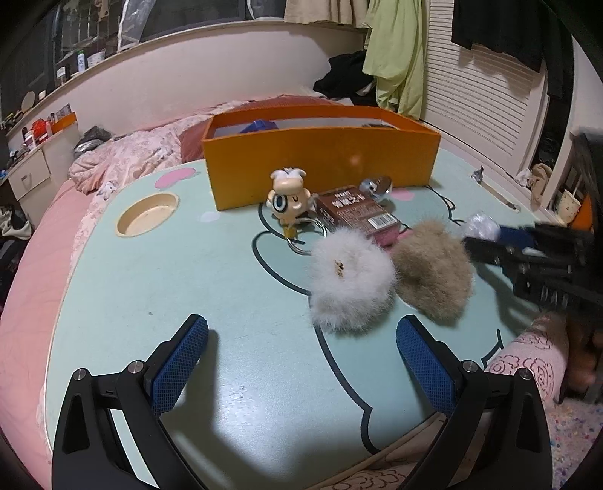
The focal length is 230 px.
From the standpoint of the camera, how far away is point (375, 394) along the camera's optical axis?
91mm

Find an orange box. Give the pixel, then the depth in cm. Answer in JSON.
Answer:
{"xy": [320, 158], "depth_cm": 18.6}

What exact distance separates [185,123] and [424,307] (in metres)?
1.06

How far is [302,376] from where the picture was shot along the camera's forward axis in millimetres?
100

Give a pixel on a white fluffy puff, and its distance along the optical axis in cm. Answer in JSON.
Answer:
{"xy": [350, 279], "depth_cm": 10.9}

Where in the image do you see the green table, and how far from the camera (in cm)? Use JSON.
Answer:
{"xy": [169, 301], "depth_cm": 12.8}

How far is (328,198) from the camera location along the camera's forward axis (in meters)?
0.17

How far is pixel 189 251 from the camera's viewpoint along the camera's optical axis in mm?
160

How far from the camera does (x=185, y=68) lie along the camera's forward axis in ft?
2.77

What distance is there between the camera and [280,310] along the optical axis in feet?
0.42

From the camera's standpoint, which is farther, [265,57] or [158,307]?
[265,57]

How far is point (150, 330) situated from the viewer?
0.366 feet

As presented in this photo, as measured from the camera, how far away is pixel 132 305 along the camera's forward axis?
0.12m

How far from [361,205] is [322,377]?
12.2 centimetres

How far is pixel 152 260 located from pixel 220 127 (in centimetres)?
18.4

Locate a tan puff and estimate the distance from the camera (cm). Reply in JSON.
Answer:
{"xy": [433, 271], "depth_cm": 10.2}

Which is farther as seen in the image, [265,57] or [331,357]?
[265,57]

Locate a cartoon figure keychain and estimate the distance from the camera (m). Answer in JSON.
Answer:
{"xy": [288, 196], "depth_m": 0.163}

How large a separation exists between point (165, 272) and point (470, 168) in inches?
18.10

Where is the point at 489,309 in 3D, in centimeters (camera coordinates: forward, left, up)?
(12.0, -13.3, -4.1)

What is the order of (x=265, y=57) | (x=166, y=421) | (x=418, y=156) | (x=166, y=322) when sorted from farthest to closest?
(x=265, y=57) → (x=418, y=156) → (x=166, y=322) → (x=166, y=421)

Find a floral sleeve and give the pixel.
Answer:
(528,362)

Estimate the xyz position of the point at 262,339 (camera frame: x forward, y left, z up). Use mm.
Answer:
(113, 20, -45)
